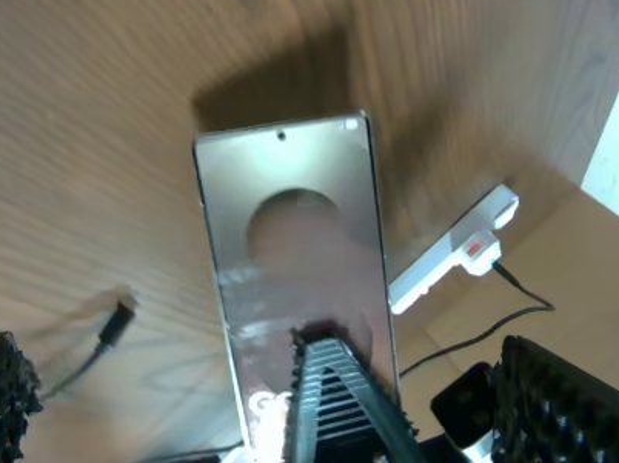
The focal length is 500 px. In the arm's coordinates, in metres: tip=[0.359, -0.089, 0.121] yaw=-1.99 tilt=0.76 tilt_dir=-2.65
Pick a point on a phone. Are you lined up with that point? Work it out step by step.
Phone: pixel (296, 263)
Spot straight below the gripper: (29, 36)
Error right in the image ≈ 0.055 m
Error up in the image ≈ -0.098 m
Image right, in the arm's axes = (cos(yaw), sin(yaw)) = (cos(-1.99), sin(-1.99)) = (-0.407, -0.913)
Image up, in the arm's axes = (-sin(yaw), cos(yaw)) = (0.913, -0.407)
Move = error right * image right + error up * image up = 0.055 * (-0.407, -0.913) + (-0.098) * (0.913, -0.407) = (-0.112, -0.010) m
New position = tip + move = (0.359, -0.089) + (-0.112, -0.010) = (0.247, -0.099) m
Length of the move = sqrt((-0.112)^2 + (-0.010)^2) = 0.112 m
Lined up (within 0.02 m)? 0.112 >= 0.02, so no
